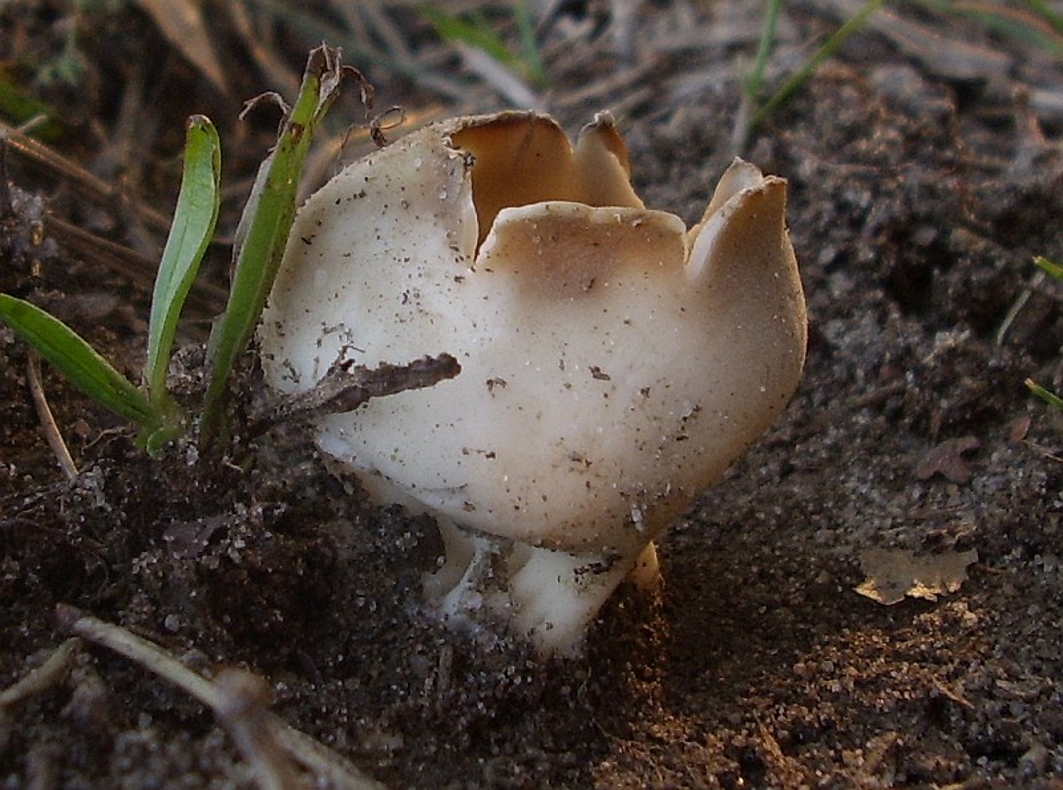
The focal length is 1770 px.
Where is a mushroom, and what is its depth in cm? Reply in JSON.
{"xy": [538, 351], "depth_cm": 12.5}
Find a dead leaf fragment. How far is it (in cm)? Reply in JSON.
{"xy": [912, 575], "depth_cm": 15.6}
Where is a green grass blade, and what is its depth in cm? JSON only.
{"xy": [267, 229], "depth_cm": 13.1}
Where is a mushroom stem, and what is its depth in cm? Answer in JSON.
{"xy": [528, 585], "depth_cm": 14.0}
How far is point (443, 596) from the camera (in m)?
0.14
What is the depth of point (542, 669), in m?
0.14
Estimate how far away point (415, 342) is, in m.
0.13
